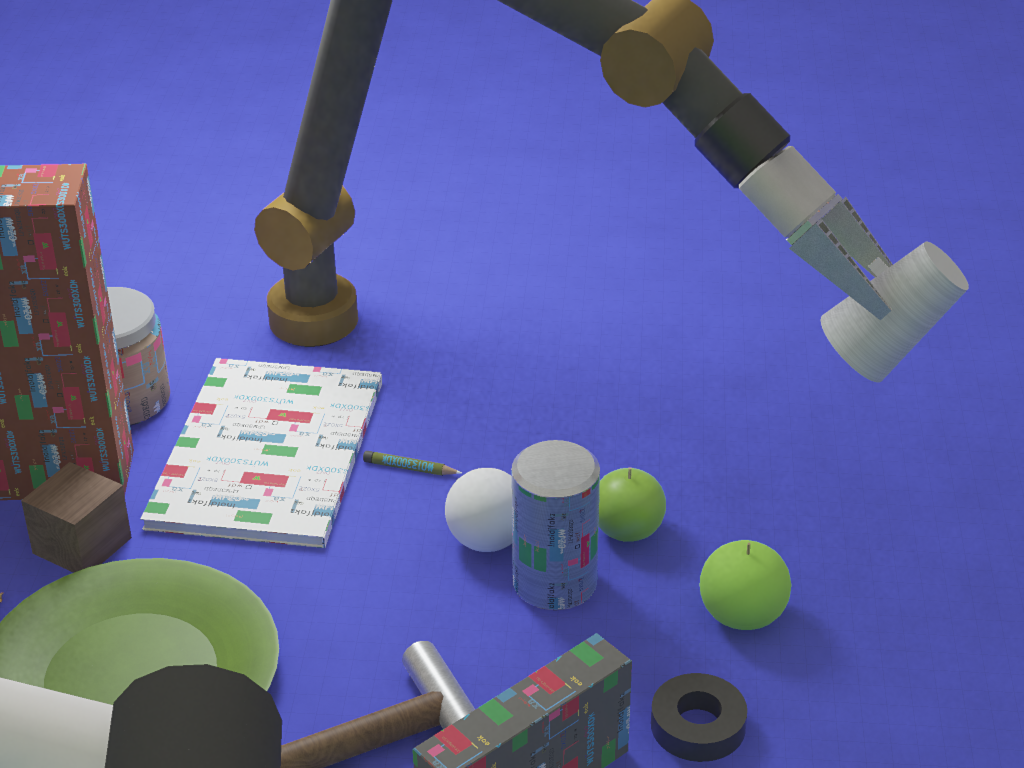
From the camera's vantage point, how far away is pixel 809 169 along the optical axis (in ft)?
4.828

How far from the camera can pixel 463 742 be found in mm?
1232

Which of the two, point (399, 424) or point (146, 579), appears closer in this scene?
point (146, 579)

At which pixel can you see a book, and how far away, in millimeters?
[265, 453], 1599 millimeters

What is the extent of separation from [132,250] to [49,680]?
0.592 m

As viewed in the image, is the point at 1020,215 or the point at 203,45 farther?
the point at 203,45

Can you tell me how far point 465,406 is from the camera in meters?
1.669

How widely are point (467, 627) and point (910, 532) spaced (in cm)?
37.2

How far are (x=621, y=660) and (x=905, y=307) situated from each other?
0.348m

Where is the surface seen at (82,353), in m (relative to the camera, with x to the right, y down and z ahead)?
(-0.337, -0.024, 1.484)

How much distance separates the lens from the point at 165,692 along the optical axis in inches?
30.78

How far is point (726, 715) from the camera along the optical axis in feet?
4.420

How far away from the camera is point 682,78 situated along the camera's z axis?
1424mm

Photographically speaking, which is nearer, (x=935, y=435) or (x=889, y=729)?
(x=889, y=729)

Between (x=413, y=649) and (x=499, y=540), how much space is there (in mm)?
132

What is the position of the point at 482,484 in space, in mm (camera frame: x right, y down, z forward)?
(-23, 79, 1481)

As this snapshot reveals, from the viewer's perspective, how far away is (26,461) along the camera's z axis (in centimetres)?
154.7

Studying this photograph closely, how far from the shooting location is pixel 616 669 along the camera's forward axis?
1.283 meters
